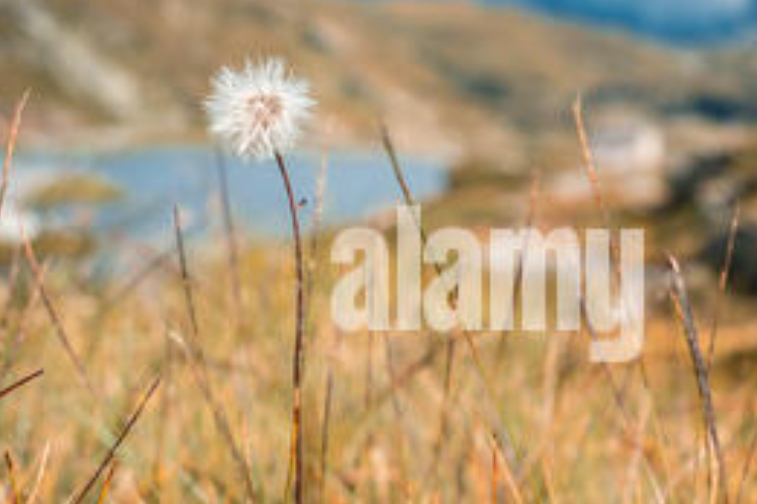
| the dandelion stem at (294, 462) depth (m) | 0.316 |
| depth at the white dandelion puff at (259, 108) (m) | 0.273 |
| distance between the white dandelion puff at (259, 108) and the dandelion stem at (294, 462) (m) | 0.138 |
